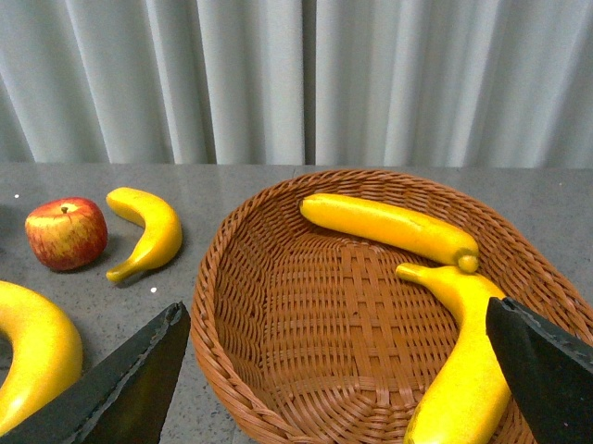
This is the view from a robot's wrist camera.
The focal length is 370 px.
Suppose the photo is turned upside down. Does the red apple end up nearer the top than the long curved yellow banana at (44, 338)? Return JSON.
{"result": "no"}
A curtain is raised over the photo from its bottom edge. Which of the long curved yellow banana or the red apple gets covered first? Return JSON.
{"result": "the long curved yellow banana"}
